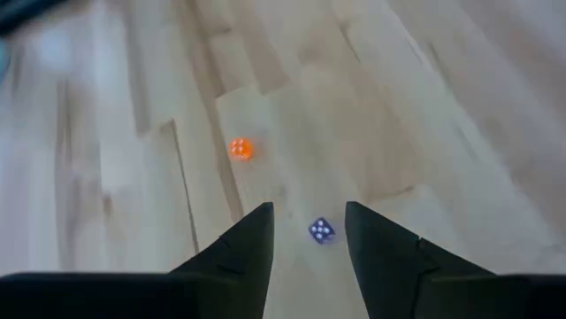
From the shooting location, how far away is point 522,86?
0.196 meters

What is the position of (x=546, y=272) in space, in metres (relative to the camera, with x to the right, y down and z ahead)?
(0.146, 0.062, 0.159)

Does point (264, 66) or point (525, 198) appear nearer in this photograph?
point (525, 198)

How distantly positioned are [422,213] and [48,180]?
1.165 ft

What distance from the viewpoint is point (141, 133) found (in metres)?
0.281

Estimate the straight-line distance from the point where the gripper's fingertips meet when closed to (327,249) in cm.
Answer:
9.8

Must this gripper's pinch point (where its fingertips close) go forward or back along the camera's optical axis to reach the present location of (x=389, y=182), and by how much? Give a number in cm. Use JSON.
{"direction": "forward", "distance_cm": 9.0}

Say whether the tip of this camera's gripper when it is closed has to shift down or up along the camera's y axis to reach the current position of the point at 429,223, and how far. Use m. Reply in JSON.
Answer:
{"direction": "down", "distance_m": 0.021}

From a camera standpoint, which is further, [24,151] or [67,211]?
[24,151]

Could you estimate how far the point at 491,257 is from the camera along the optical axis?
16.9 centimetres

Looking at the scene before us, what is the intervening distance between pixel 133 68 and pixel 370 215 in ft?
1.058

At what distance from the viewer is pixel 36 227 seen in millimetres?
278

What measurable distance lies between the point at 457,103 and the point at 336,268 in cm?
14.5

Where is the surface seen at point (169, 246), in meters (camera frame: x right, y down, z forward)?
(-0.094, 0.068, 0.231)

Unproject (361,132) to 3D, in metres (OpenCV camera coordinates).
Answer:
(0.058, -0.022, 0.218)

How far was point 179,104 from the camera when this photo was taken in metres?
0.280

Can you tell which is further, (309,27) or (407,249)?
(309,27)

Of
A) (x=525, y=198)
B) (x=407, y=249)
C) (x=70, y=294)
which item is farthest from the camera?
(x=525, y=198)

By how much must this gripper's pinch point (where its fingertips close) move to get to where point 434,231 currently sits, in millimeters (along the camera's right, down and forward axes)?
(85, 25, 72)

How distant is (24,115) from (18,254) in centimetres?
17.3

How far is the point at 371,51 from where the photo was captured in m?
0.239

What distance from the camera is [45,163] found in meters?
0.305

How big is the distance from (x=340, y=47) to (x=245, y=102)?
9.7cm

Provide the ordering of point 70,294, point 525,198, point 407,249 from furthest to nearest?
point 525,198 > point 407,249 > point 70,294

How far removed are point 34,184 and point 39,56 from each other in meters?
0.193

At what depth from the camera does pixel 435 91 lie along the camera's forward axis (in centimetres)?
21.2

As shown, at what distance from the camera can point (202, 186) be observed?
24.1cm
